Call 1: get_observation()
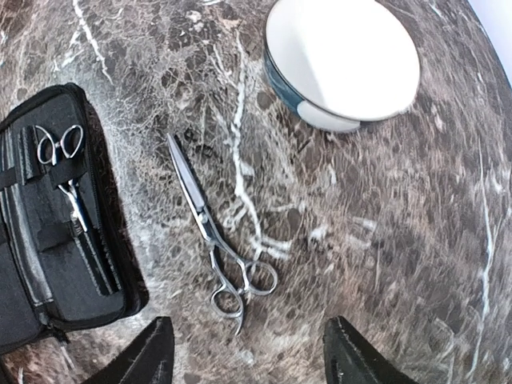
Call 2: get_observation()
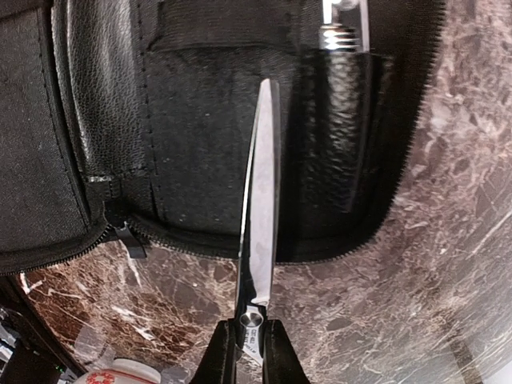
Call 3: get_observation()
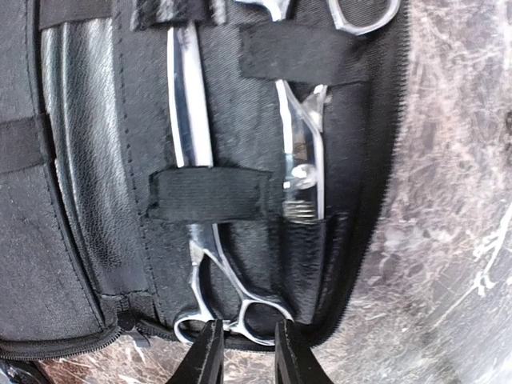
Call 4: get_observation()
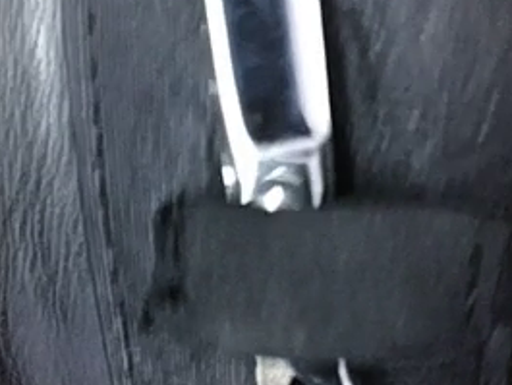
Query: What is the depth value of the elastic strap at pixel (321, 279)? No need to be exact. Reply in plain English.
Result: Looks like 7 centimeters.
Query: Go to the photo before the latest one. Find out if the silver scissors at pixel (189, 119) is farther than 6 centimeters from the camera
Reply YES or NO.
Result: YES
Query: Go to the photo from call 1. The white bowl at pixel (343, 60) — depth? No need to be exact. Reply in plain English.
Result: The camera is 15 centimeters from the white bowl at pixel (343, 60).
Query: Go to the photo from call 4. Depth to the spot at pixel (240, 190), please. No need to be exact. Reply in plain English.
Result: About 7 centimeters.
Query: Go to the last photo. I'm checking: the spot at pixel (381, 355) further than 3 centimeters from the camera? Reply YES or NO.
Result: YES
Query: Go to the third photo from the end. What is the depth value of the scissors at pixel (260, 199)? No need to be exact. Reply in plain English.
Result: 7 centimeters from the camera.
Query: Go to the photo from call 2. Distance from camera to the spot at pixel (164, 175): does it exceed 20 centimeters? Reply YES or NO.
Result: NO
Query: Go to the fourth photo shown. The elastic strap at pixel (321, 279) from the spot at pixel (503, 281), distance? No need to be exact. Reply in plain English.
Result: My estimate is 2 centimeters.
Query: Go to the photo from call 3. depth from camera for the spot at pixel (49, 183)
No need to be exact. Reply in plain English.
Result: That's 9 centimeters.
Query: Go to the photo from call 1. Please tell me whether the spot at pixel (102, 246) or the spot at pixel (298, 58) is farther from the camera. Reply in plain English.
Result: That would be the spot at pixel (102, 246).
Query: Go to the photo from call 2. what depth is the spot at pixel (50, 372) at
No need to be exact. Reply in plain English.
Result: 20 centimeters or so.
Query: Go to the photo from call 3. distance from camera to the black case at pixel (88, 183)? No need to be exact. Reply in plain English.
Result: I'd say 9 centimeters.
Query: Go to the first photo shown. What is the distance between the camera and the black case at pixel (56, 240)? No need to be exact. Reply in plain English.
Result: Somewhere near 19 centimeters.
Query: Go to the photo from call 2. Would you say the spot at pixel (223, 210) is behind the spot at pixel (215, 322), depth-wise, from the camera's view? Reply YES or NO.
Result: NO
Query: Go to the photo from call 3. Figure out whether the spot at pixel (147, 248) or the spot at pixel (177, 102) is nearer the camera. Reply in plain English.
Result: The spot at pixel (177, 102) is nearer.
